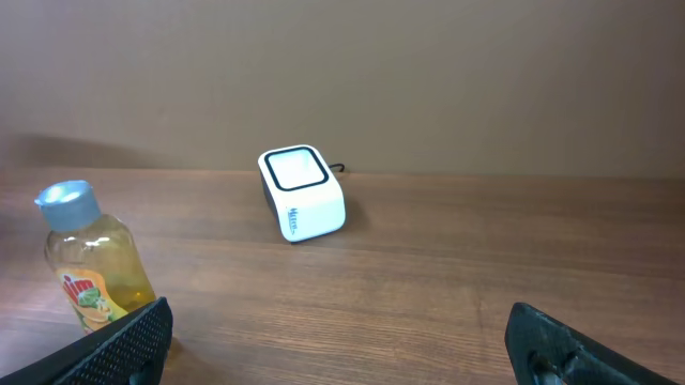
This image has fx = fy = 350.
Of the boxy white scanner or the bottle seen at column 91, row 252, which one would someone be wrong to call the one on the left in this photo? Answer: the boxy white scanner
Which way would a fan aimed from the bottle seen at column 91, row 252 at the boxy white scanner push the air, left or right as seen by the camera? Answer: right
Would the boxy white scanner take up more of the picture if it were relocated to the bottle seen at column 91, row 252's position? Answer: yes
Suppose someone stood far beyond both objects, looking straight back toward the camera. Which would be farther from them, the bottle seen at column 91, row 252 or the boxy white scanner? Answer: the bottle
